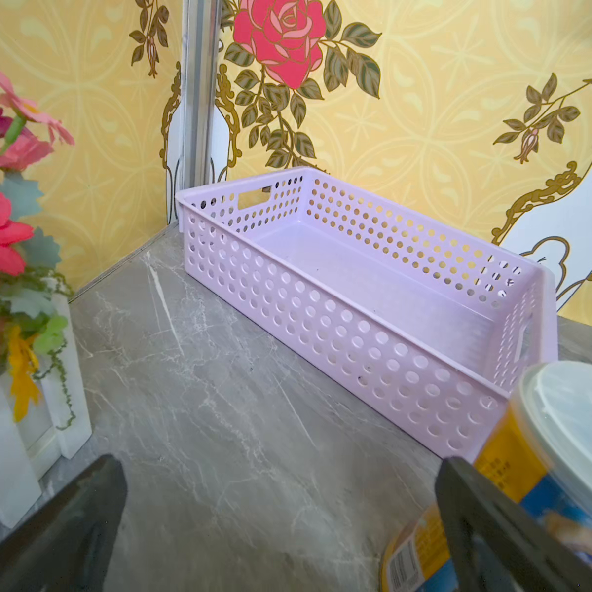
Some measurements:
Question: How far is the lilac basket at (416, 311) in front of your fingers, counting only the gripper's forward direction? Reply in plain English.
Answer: For the fingertips to be even with the lilac basket at (416, 311), the arm must advance 28 cm.

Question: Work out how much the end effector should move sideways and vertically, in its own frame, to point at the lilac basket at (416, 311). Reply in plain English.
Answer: To line the gripper up with the lilac basket at (416, 311) in its own frame, it should move 17 cm right and 12 cm down.

